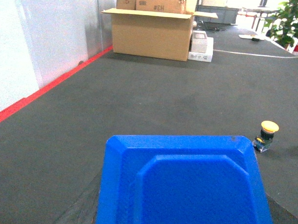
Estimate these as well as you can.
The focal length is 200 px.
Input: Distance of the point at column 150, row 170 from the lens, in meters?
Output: 0.061 m.
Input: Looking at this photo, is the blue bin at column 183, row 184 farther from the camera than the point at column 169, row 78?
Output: No.
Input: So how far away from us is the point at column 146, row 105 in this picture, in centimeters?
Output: 70.4 cm.
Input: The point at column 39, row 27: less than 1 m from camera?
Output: Yes.
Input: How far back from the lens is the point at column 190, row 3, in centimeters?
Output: 123.5 cm.
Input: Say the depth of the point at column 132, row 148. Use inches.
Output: 2.6 in.
